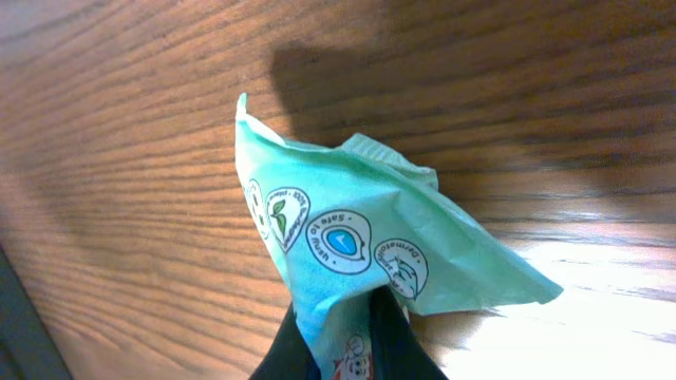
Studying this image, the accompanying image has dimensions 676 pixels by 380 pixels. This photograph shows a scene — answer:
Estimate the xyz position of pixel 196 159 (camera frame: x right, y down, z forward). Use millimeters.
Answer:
(-54, -11, 133)

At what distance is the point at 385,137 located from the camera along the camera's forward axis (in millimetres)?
95

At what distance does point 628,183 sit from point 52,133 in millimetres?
239

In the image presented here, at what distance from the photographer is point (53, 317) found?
282 mm

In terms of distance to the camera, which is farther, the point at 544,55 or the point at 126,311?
the point at 126,311

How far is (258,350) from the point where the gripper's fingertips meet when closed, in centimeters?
8.4

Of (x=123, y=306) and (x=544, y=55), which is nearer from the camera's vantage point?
(x=544, y=55)

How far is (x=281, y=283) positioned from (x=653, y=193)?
115 mm

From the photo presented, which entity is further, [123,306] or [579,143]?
[123,306]

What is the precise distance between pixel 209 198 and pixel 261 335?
0.066 meters

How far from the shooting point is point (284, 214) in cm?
7.3

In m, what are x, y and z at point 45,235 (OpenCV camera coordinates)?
(-0.196, 0.032, 0.230)

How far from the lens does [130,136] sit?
0.148m

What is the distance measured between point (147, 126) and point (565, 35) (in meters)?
0.143

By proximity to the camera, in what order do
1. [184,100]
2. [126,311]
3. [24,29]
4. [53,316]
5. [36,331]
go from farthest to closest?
[36,331] > [53,316] > [126,311] > [24,29] > [184,100]

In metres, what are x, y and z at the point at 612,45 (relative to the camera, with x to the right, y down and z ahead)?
(0.054, -0.028, 0.066)

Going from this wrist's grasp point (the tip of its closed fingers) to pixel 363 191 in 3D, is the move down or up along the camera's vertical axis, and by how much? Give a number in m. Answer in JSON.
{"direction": "up", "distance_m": 0.034}

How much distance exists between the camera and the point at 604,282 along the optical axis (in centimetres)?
8.1

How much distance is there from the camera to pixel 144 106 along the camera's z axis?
137mm

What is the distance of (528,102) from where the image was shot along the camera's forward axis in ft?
0.249

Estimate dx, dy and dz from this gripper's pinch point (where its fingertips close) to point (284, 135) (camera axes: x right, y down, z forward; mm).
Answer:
(-16, -52, 15)

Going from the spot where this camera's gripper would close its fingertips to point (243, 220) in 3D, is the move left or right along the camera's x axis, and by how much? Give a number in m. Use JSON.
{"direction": "left", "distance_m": 0.035}

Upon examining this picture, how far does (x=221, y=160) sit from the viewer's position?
0.417ft

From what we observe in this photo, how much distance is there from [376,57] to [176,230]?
4.71 inches

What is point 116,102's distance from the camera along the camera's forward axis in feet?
0.474

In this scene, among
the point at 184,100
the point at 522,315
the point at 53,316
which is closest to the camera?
the point at 522,315
